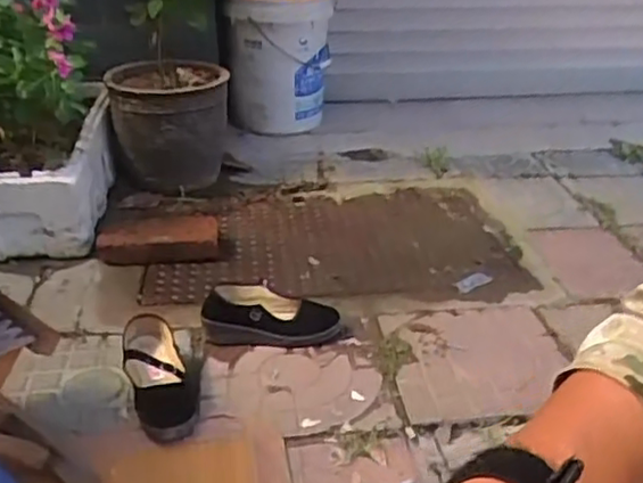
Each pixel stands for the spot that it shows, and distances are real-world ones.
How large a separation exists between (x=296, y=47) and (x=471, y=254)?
2.724ft

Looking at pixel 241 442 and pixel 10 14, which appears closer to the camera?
pixel 241 442

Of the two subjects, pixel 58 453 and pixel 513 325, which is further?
pixel 513 325

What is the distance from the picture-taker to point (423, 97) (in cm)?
241.3

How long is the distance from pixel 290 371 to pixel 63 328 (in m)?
0.415

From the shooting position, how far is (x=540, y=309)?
1338 mm

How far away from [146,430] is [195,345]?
26.1 cm

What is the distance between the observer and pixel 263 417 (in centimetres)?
108.3

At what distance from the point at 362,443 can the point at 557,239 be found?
2.565 ft

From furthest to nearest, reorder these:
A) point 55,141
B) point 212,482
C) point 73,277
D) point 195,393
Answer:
point 55,141 → point 73,277 → point 195,393 → point 212,482

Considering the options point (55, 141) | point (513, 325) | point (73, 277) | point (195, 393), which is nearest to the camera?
point (195, 393)

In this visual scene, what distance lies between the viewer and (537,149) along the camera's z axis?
205.0 centimetres

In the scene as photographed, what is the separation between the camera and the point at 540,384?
113.2cm

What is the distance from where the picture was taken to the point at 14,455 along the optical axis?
936 millimetres

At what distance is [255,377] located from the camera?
3.815 feet

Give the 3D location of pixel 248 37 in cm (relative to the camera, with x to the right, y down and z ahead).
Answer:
(-19.3, -54.3, 195.7)

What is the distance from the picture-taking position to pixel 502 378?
3.765 feet

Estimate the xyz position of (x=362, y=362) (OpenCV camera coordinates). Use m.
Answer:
(0.068, 0.200, 1.207)

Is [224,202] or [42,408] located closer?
[42,408]

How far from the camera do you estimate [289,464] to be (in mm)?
1009

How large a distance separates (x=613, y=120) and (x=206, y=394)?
1.622 meters

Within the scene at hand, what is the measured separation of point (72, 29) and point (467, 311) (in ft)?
3.205

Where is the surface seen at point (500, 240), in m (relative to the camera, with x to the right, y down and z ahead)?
(0.389, -0.001, 1.580)
